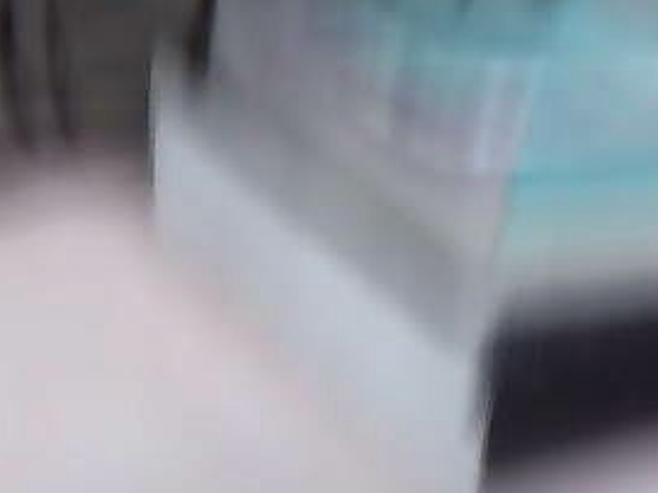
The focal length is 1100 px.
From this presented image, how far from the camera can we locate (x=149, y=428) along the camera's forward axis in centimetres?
34.5

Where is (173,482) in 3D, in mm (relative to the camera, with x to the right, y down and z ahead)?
(-47, 71, 324)

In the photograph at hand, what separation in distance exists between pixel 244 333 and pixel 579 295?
0.12 metres

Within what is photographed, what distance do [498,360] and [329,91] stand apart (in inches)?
4.60

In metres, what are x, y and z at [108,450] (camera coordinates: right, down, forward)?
(-0.067, 0.062, 0.329)

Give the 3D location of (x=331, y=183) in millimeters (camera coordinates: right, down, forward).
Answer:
(1, -23, 406)

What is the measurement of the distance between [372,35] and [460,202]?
0.10 meters

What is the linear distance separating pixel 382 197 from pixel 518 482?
0.11 meters

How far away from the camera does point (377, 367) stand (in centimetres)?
37.2

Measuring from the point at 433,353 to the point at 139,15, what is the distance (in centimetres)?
22.0

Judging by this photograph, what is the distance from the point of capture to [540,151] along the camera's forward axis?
358 mm

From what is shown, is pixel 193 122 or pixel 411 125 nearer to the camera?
pixel 411 125

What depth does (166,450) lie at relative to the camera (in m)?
0.34

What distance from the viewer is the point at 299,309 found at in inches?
15.86

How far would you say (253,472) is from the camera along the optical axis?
339 millimetres

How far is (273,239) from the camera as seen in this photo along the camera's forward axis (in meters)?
0.41

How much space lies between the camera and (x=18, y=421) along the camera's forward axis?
1.087 feet

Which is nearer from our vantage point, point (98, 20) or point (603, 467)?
point (603, 467)

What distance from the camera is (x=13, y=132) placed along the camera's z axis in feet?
1.57

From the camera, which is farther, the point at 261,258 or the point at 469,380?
the point at 261,258

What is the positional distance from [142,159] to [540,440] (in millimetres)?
251
